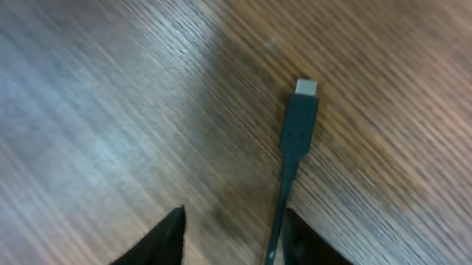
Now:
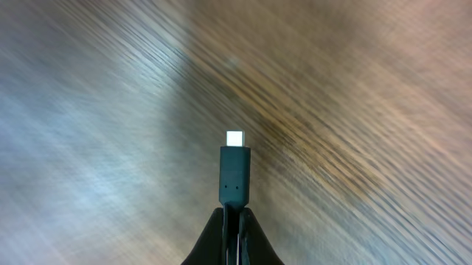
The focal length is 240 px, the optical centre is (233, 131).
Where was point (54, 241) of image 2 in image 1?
[66, 215]
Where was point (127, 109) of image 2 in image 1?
[150, 84]
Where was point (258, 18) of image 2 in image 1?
out of view
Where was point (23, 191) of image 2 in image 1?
[36, 160]
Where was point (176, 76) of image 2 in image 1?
[206, 51]
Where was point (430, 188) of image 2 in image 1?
out of view
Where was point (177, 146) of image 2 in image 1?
[201, 130]
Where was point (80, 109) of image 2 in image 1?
[98, 79]
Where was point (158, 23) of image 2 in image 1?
out of view
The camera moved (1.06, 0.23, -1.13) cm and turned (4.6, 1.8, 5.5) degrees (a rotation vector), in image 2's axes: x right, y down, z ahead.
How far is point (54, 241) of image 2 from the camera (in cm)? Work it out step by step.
In image 1: (66, 215)
Lens distortion: small
With the camera's turn undone = (66, 215) rotated by (-4.6, -1.8, -5.5) degrees = (59, 257)
Disparity in y = 257 - 241 = 16 px
Pixels from centre = 257 - 131 = 126 px
Depth = (focal length * move down - pixels from centre * move ahead) / disparity = (240 * 0.23 - 126 * (-1.13)) / 16 = (55.2 - (-142.38)) / 16 = 197.58 / 16 = 12.3 cm
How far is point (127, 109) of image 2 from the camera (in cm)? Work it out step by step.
In image 1: (150, 84)
Lens distortion: small
With the camera's turn undone = (150, 84) rotated by (-4.6, -1.8, -5.5) degrees = (139, 112)
Disparity in x = 139 - 127 = 12 px
Pixels from centre = 139 - 233 = -94 px
Depth = (focal length * move right - pixels from centre * move ahead) / disparity = (240 * 1.06 - (-94) * (-1.13)) / 12 = (254.4 - 106.22) / 12 = 148.18 / 12 = 12.3 cm
